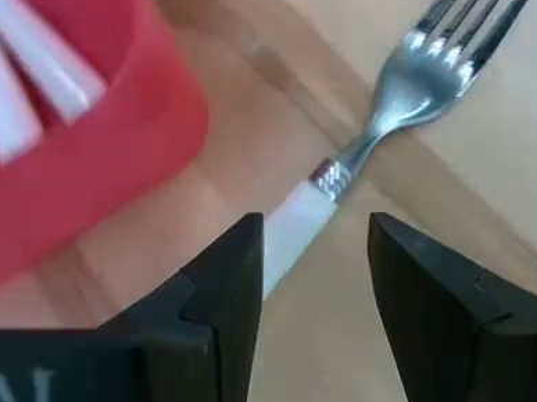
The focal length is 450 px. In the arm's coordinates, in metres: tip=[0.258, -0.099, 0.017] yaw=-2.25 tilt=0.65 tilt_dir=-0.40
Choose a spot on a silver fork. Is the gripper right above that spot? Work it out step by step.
Silver fork: pixel (418, 78)
Going straight down, the gripper lands at: (336, 241)
Error right in the image ~ 0.026 m
Error up in the image ~ 0.048 m
Image right, in the arm's axes = (cos(yaw), sin(yaw)) = (cos(-2.25), sin(-2.25)) = (-0.628, -0.778)
Image up, in the arm's axes = (-sin(yaw), cos(yaw)) = (0.778, -0.628)
Move = error right * image right + error up * image up = 0.026 * (-0.628, -0.778) + 0.048 * (0.778, -0.628) = (0.021, -0.050) m
New position = tip + move = (0.258, -0.099) + (0.021, -0.050) = (0.279, -0.149) m
Length of the move = sqrt(0.021**2 + (-0.050)**2) = 0.054 m
Lined up (within 0.02 m)? 0.054 >= 0.02, so no
